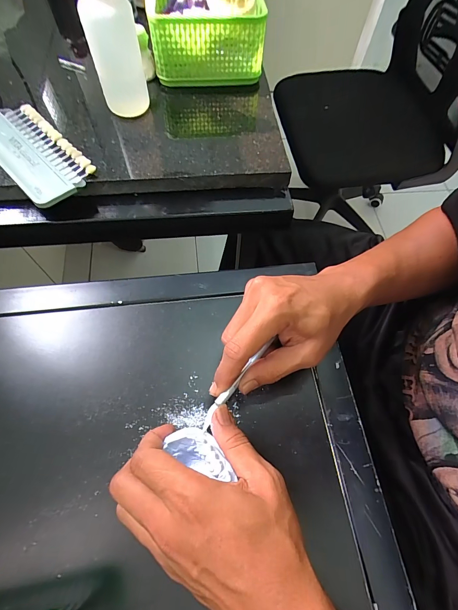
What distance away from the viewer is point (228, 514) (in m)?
0.179

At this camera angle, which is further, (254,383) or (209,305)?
(209,305)

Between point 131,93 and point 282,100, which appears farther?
point 282,100

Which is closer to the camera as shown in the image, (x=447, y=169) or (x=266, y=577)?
(x=266, y=577)

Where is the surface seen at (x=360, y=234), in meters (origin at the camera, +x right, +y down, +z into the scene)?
(0.244, -0.127, 0.561)

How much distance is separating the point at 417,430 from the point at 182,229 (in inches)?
14.38

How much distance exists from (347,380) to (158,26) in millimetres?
424

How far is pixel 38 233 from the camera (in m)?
0.319

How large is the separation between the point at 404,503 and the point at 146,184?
1.514ft

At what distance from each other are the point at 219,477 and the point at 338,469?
11.9 cm

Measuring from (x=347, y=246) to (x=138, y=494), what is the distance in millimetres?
489

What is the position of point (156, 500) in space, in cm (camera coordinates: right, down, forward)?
(-4.8, 13.2, 19.4)

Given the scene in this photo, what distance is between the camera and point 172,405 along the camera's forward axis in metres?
0.280

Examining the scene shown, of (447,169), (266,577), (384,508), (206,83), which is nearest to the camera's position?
(266,577)

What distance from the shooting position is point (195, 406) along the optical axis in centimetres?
27.9

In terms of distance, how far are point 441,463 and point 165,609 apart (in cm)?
30.4

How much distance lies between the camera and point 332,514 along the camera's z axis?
309 mm

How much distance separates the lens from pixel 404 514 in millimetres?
328

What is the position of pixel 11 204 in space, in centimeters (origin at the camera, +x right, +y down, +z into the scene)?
(-22.4, -10.2, 32.5)

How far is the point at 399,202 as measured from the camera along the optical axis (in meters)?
1.453

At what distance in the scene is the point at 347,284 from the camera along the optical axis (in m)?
0.286

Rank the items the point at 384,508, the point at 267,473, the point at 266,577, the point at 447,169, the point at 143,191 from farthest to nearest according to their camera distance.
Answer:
the point at 447,169, the point at 143,191, the point at 384,508, the point at 267,473, the point at 266,577

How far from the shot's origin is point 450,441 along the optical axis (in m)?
0.322
